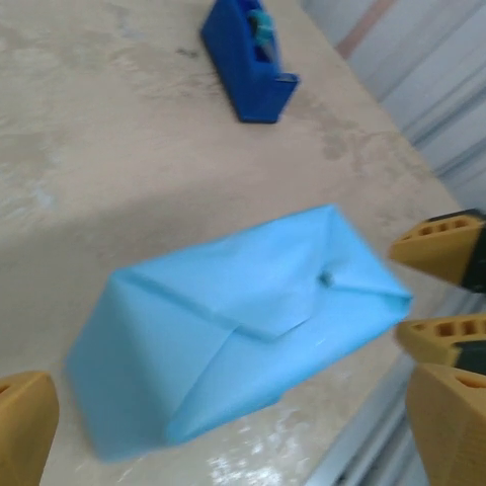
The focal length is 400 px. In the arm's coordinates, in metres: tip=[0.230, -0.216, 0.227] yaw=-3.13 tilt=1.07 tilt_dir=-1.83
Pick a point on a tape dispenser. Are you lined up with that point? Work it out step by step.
Tape dispenser: at (248, 63)
Where the gripper would land if lowered vertically: (80, 444)
Error right in the picture: about 0.098 m
Error up in the picture: about 0.387 m
Picture right, in the arm's axes = (cos(yaw), sin(yaw)) = (cos(-3.13), sin(-3.13)) = (-1.000, -0.012)
Picture up, in the arm's axes = (-sin(yaw), cos(yaw)) = (0.012, -1.000)
Move = error right * picture right + error up * picture up = 0.098 * (-1.000, -0.012) + 0.387 * (0.012, -1.000) = (-0.093, -0.388) m
Goal = tip + move = (0.230, -0.216) + (-0.093, -0.388) = (0.137, -0.604) m
Distance to move = sqrt((-0.093)^2 + (-0.388)^2) = 0.399 m
Lined up (within 0.02 m)? 0.399 >= 0.02, so no
